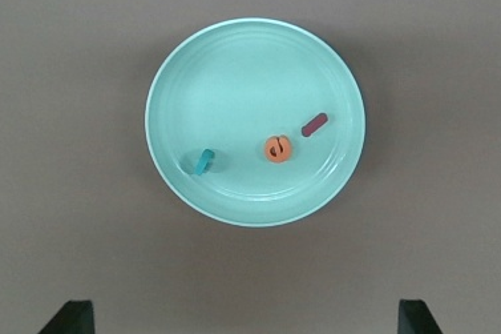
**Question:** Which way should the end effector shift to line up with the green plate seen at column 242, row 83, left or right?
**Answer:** left

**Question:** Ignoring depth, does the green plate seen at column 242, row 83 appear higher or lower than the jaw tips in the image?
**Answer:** higher

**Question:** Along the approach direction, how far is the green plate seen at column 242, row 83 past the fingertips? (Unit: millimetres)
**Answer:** 315 millimetres

